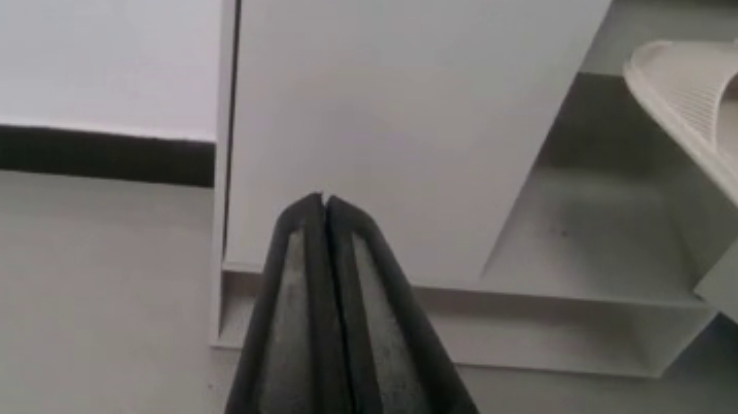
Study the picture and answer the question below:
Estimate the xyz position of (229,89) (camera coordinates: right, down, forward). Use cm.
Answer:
(-6.8, -5.7, 32.1)

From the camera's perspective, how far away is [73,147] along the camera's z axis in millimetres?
537

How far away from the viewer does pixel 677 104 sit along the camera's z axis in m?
0.295

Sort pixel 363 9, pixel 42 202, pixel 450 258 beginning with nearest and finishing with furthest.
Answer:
1. pixel 363 9
2. pixel 450 258
3. pixel 42 202

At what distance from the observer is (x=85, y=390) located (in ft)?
1.477

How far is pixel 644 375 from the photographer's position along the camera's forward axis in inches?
21.74

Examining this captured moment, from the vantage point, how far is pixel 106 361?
0.471m

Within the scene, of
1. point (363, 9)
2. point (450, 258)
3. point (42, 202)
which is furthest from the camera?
point (42, 202)

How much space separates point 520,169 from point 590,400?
25.9 cm

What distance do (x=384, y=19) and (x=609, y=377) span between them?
38.1 cm

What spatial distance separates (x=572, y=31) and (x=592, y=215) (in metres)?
0.195

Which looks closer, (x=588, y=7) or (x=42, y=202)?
(x=588, y=7)

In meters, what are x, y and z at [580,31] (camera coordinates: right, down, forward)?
(0.094, -0.079, 0.328)

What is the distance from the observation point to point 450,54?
1.065ft

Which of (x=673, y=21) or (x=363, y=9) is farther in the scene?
(x=673, y=21)

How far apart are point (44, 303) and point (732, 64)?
465 millimetres

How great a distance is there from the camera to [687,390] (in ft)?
1.868

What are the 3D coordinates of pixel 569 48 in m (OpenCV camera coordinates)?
(0.091, -0.073, 0.331)

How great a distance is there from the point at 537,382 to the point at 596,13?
12.30 inches

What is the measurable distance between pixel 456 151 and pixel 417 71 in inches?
2.03

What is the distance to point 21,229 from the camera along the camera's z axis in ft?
1.745

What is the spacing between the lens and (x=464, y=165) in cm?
36.3
